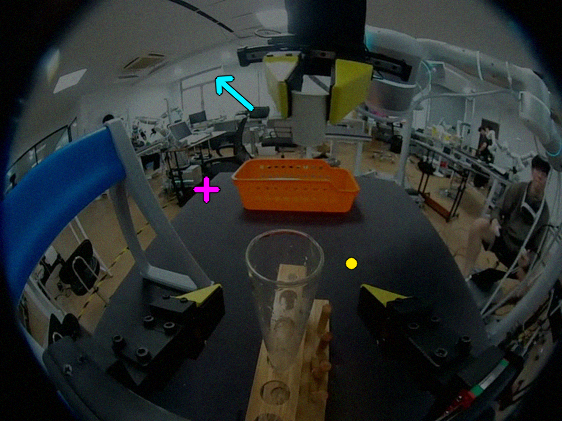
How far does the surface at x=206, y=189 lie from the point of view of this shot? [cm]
56.4 centimetres

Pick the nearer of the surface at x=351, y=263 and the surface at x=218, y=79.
the surface at x=351, y=263

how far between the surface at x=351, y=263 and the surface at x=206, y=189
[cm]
49.0 centimetres

